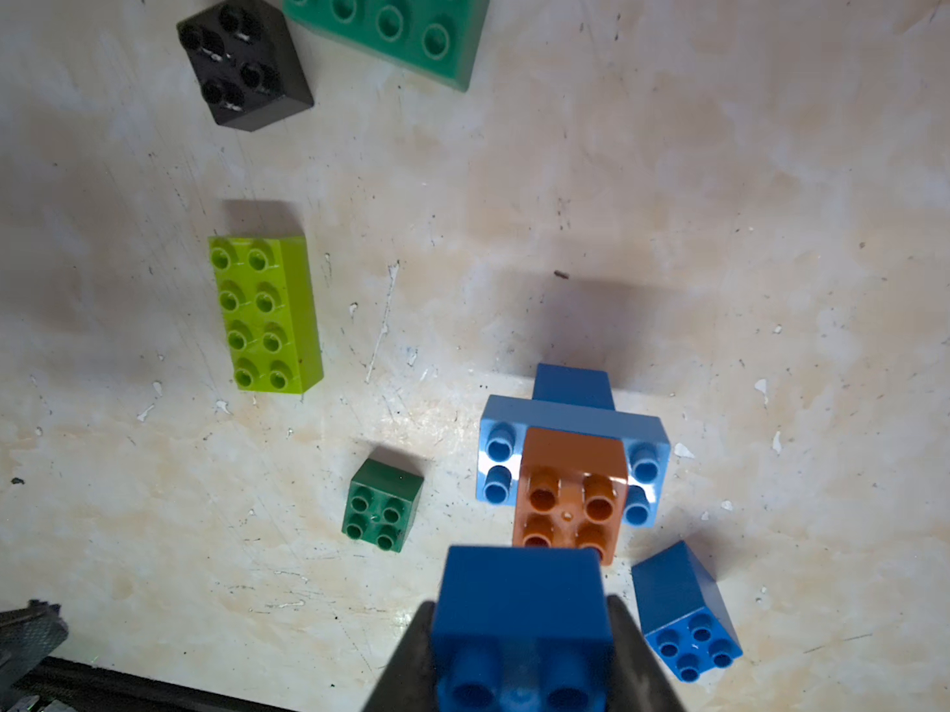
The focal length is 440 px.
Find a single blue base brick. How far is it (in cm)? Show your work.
Pixel: (571, 385)
Edges: (535, 381), (611, 391)
Apparent size = √((611 − 535)² + (391 − 381)²) = 77 px
True size ≈ 3.2 cm
Depth = focal length × true size ÷ apparent size = 440 × 3.2 ÷ 77 = 18.3 cm
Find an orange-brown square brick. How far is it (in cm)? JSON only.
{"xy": [571, 498], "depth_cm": 13.2}
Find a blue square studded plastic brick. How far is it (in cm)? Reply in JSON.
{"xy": [520, 607], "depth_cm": 7.9}
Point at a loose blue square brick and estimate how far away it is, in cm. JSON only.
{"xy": [686, 609], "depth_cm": 19.0}
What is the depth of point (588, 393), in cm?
17.9
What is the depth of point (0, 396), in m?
0.24
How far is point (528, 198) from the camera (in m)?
0.18
